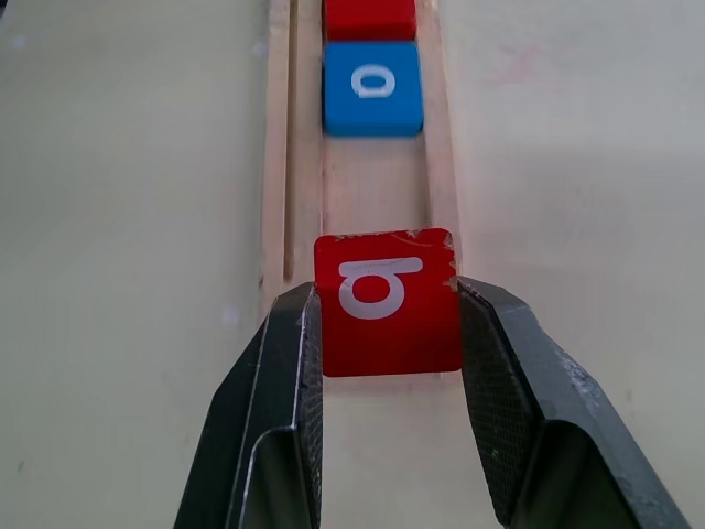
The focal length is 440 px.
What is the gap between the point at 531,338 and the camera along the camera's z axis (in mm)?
69

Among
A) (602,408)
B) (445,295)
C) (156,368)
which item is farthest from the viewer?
(156,368)

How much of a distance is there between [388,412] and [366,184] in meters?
0.069

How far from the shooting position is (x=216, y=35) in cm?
16.0

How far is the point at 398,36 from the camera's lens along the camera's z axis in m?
0.148

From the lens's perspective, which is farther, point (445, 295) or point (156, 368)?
point (156, 368)

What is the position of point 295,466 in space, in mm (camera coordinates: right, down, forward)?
(-7, 29, 61)

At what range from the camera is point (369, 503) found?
0.114 metres

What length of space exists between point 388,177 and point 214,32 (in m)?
0.089

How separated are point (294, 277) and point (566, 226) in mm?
86

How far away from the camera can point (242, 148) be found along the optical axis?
14.6cm

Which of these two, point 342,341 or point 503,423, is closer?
point 503,423

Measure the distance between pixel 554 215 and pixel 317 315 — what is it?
0.089 m

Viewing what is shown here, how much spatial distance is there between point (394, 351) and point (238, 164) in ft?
0.282

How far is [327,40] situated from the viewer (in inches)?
5.93

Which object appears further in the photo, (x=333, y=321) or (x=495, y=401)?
(x=333, y=321)

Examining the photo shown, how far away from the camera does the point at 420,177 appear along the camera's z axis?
138 mm

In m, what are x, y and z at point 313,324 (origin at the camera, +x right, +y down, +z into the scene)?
(-0.007, 0.012, 0.087)

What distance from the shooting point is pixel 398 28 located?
0.146 metres

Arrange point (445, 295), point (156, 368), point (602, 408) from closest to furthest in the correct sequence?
1. point (602, 408)
2. point (445, 295)
3. point (156, 368)

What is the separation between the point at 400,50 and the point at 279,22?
46mm

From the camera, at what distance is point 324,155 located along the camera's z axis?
0.457 feet

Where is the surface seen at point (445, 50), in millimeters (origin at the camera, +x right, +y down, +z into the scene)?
(35, -77, 156)
